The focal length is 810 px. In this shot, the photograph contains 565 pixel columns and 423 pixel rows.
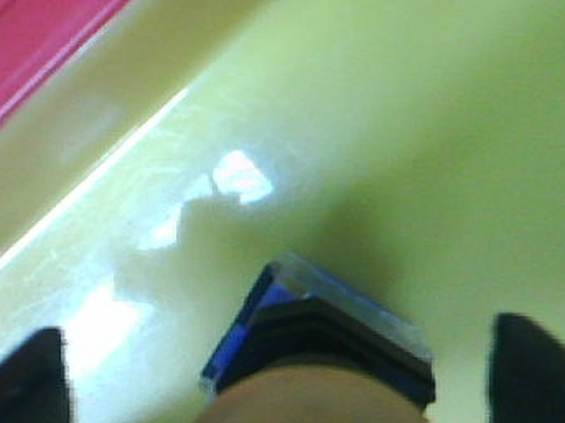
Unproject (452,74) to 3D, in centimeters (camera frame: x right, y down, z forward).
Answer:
(3.5, -2.9, 16.8)

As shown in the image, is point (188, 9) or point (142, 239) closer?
point (188, 9)

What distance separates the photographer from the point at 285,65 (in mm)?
170

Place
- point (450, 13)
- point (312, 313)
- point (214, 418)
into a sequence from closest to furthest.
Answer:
point (214, 418), point (312, 313), point (450, 13)

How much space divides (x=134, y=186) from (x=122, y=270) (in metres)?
0.02

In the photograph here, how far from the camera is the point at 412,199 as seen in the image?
0.566ft

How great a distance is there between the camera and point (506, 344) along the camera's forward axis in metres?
0.12

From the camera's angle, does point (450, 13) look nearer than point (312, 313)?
No

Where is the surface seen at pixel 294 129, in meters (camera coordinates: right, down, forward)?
(0.002, -0.017, 0.171)

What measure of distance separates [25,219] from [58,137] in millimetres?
25

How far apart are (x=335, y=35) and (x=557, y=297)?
72mm

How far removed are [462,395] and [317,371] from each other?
0.09 metres

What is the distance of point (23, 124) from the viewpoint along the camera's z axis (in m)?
0.15

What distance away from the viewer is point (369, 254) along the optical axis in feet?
0.57

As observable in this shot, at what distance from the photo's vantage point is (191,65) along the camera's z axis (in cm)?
16.8

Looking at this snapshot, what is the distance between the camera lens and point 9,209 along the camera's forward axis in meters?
0.17

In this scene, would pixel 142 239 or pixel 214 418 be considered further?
pixel 142 239

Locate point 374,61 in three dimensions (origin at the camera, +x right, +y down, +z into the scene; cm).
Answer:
(1.9, -3.1, 16.9)

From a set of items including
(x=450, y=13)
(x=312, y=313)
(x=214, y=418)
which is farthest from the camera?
(x=450, y=13)

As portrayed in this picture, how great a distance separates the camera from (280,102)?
0.560ft

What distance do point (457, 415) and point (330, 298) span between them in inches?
1.90

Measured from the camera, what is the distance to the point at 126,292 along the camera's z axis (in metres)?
0.18

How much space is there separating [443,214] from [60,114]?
0.08 metres
